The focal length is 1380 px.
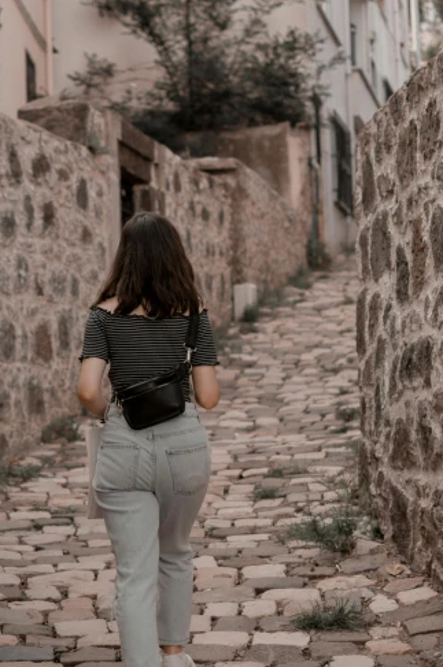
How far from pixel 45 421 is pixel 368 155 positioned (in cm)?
359

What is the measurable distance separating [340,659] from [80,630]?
1.06m

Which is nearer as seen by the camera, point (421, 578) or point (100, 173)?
point (421, 578)

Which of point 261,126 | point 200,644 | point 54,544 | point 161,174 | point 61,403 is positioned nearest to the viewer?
point 200,644

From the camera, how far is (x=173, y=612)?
4542 millimetres

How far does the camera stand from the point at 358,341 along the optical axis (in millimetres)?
7275

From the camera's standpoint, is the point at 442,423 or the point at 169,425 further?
the point at 442,423

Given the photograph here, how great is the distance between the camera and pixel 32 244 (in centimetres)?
934

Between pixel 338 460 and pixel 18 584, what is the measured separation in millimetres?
2747

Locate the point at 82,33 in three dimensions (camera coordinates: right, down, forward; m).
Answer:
(-1.89, -4.10, 18.82)

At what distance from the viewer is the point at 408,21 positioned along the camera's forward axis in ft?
109

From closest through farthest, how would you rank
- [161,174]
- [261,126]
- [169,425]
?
[169,425] < [161,174] < [261,126]

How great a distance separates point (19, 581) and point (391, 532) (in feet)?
5.55

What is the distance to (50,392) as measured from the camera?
31.8 ft

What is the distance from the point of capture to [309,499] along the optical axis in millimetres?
7345

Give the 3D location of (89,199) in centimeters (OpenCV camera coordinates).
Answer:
(-101, -103, 1057)

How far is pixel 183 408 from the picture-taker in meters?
4.39

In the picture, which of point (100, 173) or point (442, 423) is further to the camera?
point (100, 173)

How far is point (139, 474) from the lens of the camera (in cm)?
431

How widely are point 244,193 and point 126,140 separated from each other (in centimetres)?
414

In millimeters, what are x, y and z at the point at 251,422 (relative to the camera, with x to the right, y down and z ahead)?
(214, 633, 9768)

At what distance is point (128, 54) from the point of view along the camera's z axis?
18.8 metres

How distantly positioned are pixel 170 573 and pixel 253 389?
6.54 meters
